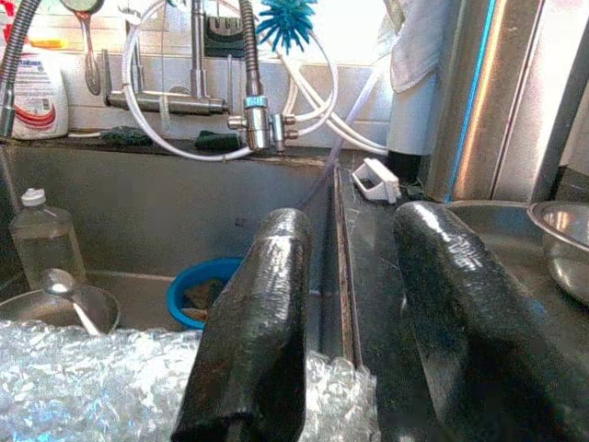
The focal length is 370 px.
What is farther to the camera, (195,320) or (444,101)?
(195,320)

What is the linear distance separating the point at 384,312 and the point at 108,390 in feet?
0.447

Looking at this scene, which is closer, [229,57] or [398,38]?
[398,38]

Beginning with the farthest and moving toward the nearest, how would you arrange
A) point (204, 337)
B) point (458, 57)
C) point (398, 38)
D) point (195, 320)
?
point (195, 320) > point (398, 38) > point (458, 57) > point (204, 337)

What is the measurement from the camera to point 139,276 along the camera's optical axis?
23.77 inches

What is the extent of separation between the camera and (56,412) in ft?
0.381

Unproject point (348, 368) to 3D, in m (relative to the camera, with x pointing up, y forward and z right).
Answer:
(-0.057, 0.135, 0.020)

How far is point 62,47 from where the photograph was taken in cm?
58.9

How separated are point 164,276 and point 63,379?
49.9 cm

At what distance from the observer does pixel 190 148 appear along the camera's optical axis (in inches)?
20.91

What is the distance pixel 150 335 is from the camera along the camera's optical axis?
145mm

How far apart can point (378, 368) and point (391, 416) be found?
0.028 meters

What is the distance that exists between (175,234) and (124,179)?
111mm

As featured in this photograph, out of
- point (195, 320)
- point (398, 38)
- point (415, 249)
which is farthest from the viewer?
point (195, 320)

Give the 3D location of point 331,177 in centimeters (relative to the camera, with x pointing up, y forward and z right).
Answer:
(5.0, 50.3, 5.3)

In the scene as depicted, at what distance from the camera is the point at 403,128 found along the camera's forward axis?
1.386ft

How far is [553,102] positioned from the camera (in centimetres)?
29.7

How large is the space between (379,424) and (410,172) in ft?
1.155

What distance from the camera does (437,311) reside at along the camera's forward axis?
6.9 cm

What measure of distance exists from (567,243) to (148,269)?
0.566 m

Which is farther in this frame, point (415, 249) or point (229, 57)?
point (229, 57)

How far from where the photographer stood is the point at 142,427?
111 mm

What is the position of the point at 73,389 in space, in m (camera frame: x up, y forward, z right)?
(-0.060, 0.123, -0.075)
